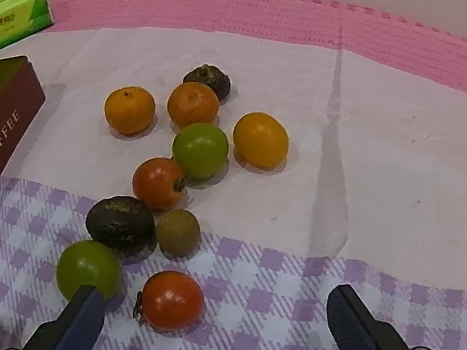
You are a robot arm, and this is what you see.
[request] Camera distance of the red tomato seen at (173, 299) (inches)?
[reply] 6.0in
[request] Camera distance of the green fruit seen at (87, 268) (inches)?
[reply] 6.1in
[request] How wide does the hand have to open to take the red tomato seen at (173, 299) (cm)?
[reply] 3.1cm
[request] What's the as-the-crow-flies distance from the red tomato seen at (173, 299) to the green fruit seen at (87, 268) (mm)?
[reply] 46mm
